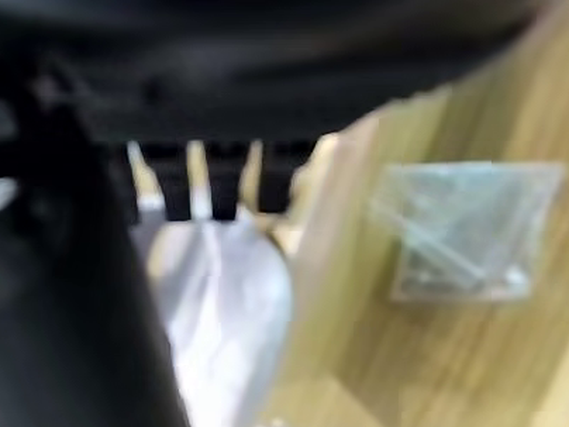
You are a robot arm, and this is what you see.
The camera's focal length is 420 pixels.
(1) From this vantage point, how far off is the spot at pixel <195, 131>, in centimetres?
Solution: 6.6 cm
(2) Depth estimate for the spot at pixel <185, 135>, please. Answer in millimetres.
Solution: 67 mm
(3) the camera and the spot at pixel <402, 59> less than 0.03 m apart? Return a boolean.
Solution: false
